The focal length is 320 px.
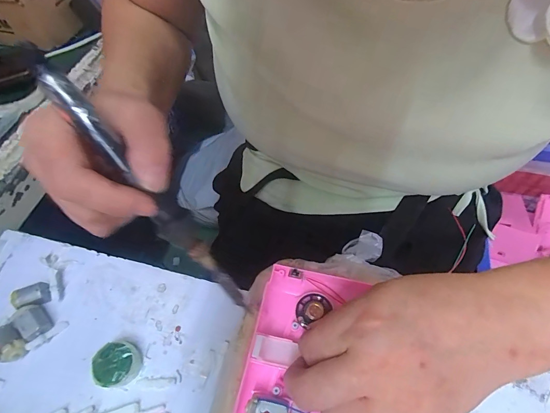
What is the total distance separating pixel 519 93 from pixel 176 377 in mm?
303

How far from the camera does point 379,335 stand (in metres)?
0.16

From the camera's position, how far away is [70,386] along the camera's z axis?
0.25 metres

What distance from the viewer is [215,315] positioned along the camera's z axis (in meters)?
0.27

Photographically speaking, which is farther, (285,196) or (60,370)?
(285,196)

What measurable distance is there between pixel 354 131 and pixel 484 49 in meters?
0.08

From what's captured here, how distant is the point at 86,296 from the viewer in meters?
0.29

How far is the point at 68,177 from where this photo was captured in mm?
160

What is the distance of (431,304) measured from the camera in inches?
6.55

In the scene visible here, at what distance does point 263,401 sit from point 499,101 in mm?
229

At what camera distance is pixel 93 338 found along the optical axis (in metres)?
0.27

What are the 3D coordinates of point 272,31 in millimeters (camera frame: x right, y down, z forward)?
(-1, -109, 203)

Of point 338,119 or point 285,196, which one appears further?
point 285,196

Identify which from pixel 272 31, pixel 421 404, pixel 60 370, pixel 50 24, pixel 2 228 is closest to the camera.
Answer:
pixel 421 404

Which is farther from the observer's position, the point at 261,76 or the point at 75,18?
the point at 75,18

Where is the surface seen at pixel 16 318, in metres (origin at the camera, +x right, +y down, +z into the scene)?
(-0.215, 0.094, 0.264)

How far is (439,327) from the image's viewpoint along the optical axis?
0.520 feet

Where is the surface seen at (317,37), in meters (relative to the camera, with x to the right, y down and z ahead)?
(0.026, -0.102, 0.195)

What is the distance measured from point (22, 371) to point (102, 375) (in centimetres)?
7.9

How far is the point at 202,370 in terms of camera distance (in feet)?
0.83

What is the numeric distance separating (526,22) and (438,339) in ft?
0.54

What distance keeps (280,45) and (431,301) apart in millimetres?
179

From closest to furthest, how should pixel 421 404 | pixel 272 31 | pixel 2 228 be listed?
pixel 421 404
pixel 272 31
pixel 2 228
